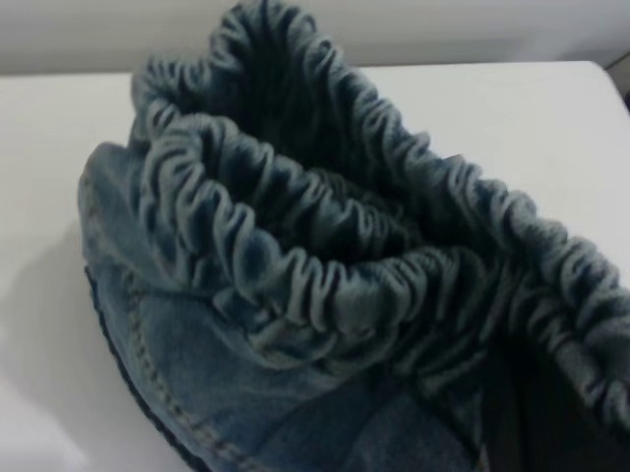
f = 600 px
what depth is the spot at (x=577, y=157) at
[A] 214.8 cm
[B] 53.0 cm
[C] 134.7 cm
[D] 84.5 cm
B
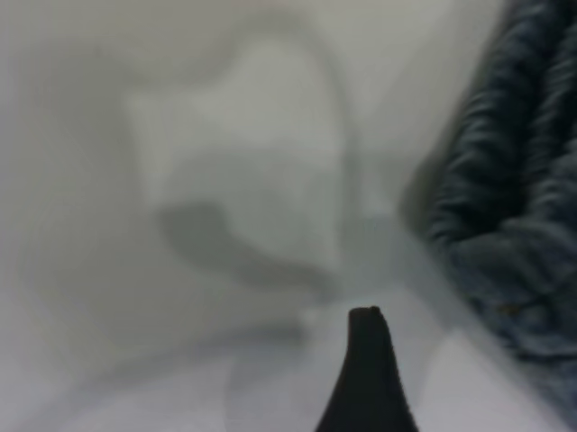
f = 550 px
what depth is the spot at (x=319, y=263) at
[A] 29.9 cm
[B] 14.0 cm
B
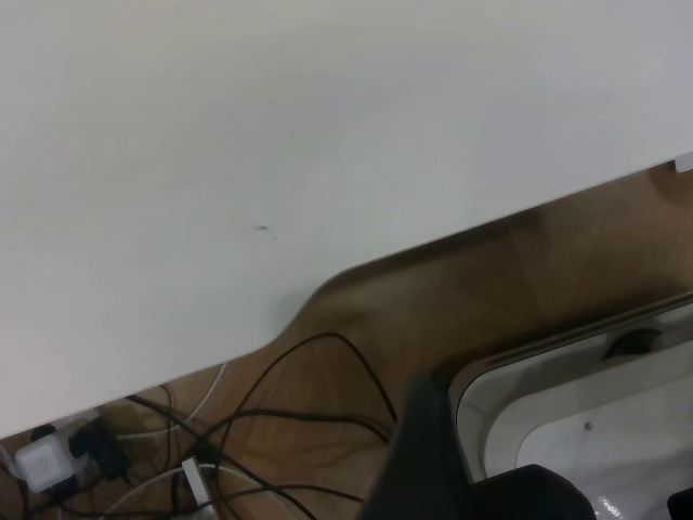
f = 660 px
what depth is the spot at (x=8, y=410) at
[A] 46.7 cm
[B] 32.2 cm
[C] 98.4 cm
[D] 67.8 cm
B
